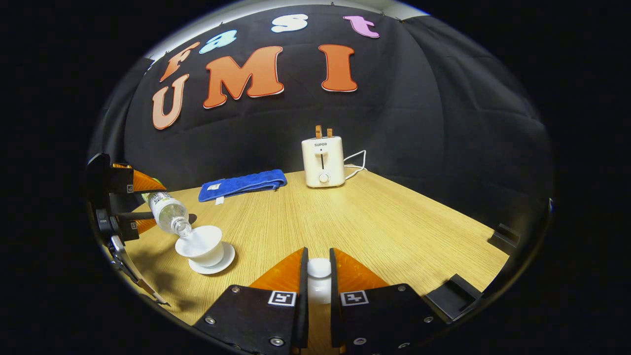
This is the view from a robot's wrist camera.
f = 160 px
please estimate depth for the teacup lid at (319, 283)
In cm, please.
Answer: 8.3 cm
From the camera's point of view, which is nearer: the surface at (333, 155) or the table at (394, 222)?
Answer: the table at (394, 222)
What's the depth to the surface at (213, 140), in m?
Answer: 0.603 m
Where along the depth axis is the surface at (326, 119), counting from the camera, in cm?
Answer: 70.0 cm
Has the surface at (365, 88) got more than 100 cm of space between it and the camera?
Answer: no
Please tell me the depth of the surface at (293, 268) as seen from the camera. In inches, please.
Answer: 3.9 in
